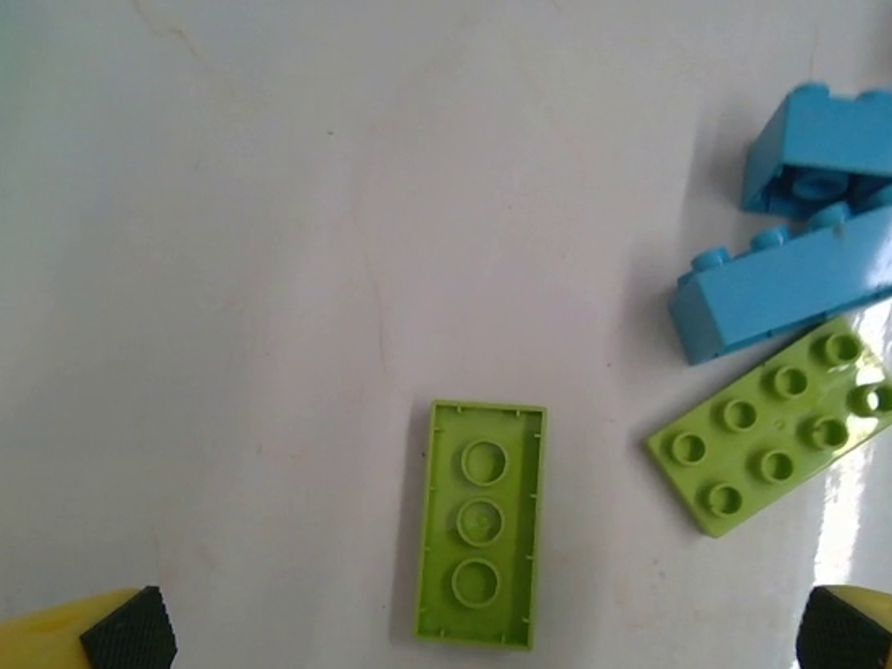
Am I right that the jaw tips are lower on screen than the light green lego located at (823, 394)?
yes
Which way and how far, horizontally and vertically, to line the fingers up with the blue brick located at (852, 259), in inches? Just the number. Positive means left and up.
[-3.5, +1.3]
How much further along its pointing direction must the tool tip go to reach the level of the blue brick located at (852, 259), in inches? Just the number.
3.2
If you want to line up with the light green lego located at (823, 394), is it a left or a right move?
right
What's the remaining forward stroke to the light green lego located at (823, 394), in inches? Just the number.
3.2
